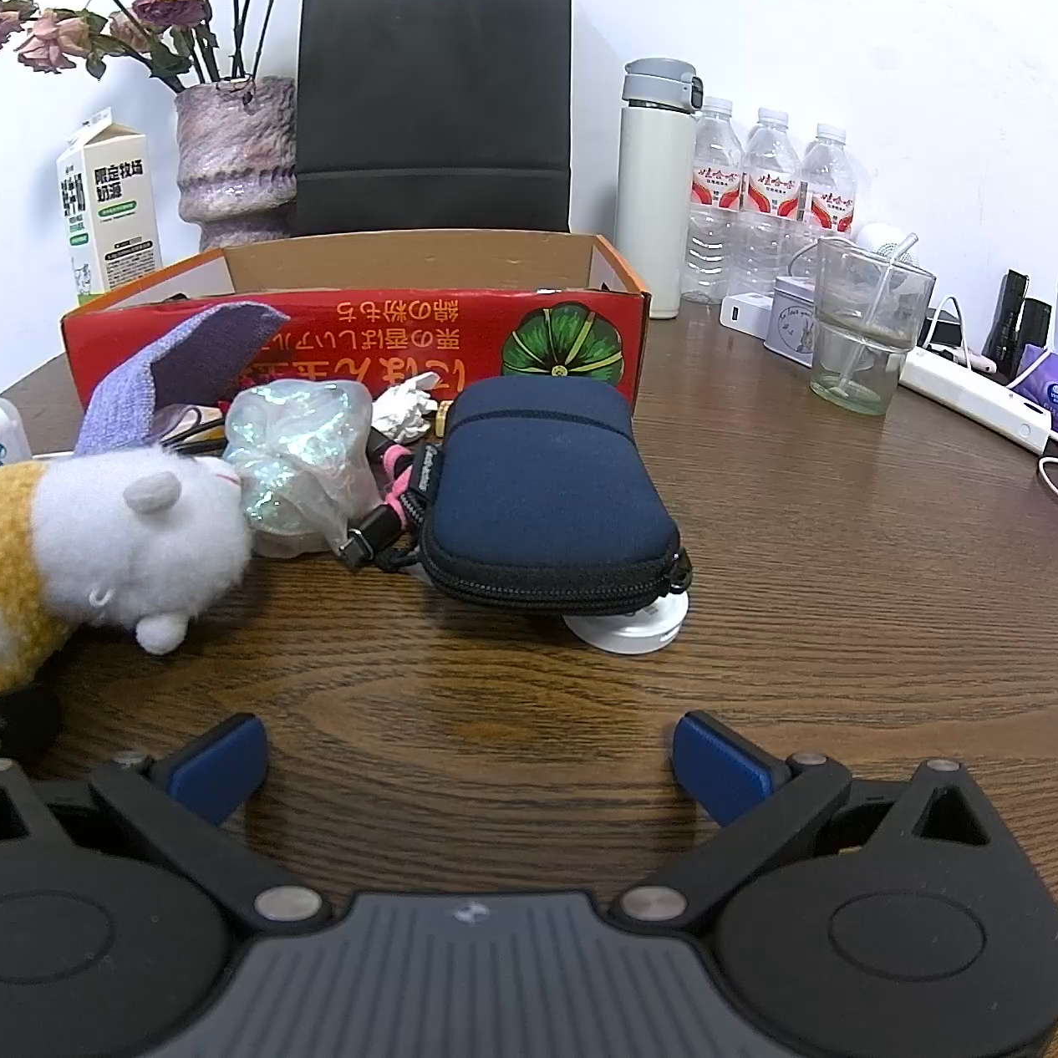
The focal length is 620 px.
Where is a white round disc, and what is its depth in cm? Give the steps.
Pixel: (639, 633)
Edges: (581, 640), (684, 617)
Apparent size = √((684 − 581)² + (640 − 617)²) = 106 px
Actual size ≈ 3.3 cm
Distance from the camera = focal length × actual size ÷ apparent size = 620 × 3.3 ÷ 106 = 19.3 cm
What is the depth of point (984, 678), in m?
0.168
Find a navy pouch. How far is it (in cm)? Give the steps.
Pixel: (539, 490)
Edges: (428, 491), (660, 499)
Apparent size = √((660 − 428)² + (499 − 491)²) = 232 px
Actual size ≈ 6.5 cm
Distance from the camera = focal length × actual size ÷ apparent size = 620 × 6.5 ÷ 232 = 17.4 cm
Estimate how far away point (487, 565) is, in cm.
15.1
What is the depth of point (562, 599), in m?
0.151
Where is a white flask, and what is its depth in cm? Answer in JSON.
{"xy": [656, 181], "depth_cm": 41.9}
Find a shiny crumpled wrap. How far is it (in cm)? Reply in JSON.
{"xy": [297, 465], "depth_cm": 18.9}
